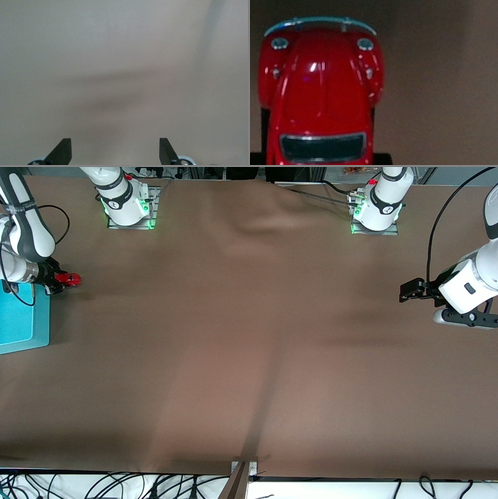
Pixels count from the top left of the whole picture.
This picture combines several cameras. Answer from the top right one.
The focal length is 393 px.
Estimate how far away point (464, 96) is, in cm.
22.9
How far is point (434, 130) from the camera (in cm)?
22.6
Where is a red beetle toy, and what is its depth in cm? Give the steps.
Location: (319, 143)
Edge pixels: (263, 145), (371, 145)
Size in the image = 371 - 263 = 108 px
Real size ≈ 3.7 cm
Depth = focal length × real size / size in the image = 393 × 3.7 / 108 = 13.5 cm
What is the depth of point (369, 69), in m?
0.150
